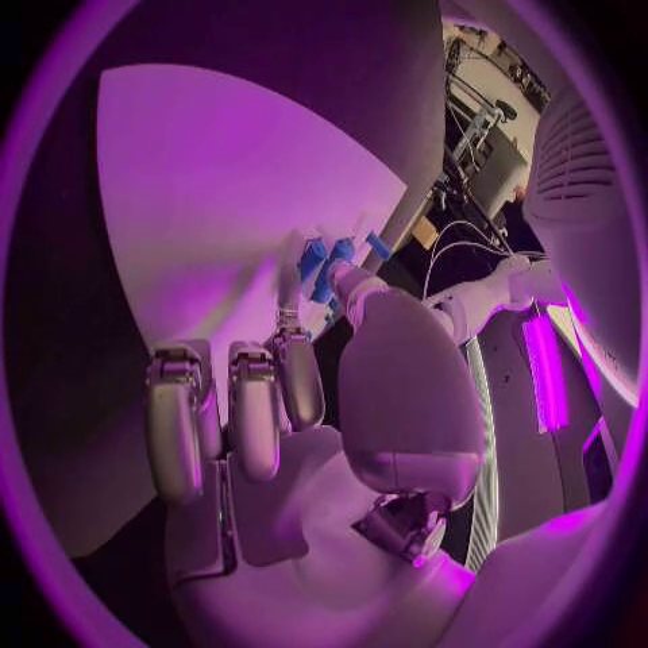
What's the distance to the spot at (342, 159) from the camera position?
Around 4.6 inches.
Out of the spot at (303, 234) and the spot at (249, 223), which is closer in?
The spot at (249, 223).
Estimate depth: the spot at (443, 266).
Around 96.0 inches.
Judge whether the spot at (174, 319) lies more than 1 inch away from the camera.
Yes.
